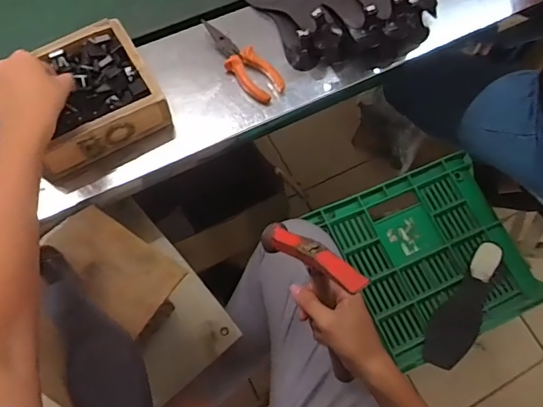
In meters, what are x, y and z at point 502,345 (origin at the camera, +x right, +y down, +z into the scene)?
(0.679, 0.418, 1.333)

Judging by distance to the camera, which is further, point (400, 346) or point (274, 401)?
point (400, 346)

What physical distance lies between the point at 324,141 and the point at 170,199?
1.918ft

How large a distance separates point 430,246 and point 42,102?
0.654 meters

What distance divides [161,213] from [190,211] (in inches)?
3.15

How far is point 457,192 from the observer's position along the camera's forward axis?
0.843m

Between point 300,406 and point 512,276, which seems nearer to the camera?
point 300,406

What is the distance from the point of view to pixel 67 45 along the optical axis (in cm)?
59.0

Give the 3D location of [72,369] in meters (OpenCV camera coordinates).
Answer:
(-0.207, 0.172, 0.471)

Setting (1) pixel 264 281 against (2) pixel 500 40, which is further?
(2) pixel 500 40

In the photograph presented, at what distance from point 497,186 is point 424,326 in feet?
1.559

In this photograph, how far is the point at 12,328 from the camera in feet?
1.132

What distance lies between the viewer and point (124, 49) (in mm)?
589

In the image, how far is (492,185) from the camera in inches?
42.28

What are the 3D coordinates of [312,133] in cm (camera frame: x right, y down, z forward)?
(13.9, -23.7, 154.4)

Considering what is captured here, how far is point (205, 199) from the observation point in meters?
1.254

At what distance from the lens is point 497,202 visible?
3.626 feet

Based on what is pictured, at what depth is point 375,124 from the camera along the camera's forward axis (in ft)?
4.195

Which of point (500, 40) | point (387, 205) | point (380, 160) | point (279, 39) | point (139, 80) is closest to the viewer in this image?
point (139, 80)

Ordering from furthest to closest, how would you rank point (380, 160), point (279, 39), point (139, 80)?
1. point (380, 160)
2. point (279, 39)
3. point (139, 80)

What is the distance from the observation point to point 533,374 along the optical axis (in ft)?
4.315

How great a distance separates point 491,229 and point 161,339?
0.588 metres

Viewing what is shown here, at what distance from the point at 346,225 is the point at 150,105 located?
1.353 feet
